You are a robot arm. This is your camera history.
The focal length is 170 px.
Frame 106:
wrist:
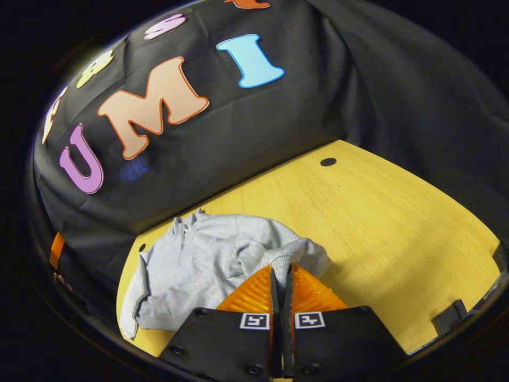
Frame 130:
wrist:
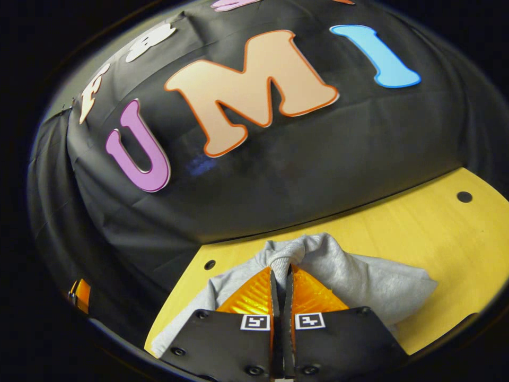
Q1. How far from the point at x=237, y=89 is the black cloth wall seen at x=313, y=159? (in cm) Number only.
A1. 28.0

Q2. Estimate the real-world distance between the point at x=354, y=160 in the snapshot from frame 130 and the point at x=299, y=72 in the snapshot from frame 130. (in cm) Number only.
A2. 29.6

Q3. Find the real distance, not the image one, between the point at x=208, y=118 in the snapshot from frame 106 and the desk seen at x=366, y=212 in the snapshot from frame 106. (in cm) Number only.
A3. 59.7

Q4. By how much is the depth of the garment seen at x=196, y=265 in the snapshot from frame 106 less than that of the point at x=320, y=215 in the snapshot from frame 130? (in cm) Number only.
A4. 10.4

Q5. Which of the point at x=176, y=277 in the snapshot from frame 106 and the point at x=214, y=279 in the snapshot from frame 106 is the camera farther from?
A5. point at x=176, y=277 in the snapshot from frame 106

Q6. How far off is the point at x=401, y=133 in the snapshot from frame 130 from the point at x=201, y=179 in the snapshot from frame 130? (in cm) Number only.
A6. 60.8

